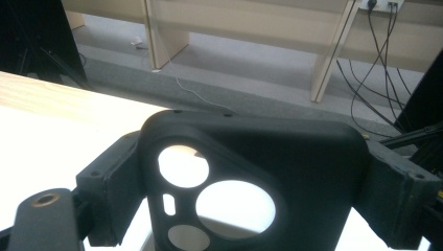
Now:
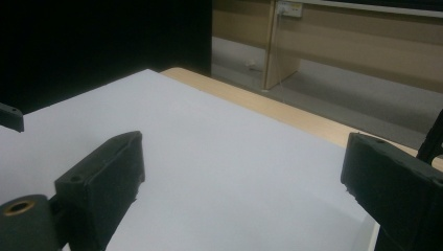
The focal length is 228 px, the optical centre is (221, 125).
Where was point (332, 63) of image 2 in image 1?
[216, 33]
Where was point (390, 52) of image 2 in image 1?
[263, 17]
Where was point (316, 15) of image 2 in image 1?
out of view
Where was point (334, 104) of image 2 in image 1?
[227, 74]
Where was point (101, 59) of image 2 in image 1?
out of view
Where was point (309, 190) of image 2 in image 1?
hidden
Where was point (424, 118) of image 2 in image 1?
[302, 75]
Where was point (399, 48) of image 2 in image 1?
[269, 13]
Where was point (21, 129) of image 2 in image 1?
out of view
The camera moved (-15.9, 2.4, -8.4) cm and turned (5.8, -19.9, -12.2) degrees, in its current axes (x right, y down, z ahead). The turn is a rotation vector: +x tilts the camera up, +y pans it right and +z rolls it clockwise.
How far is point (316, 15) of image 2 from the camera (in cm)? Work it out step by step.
Match in image 1: out of view, so can't triangulate
Depth: about 140.4 cm
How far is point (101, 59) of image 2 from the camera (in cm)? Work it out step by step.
Match in image 1: out of view, so can't triangulate
Depth: about 112.6 cm
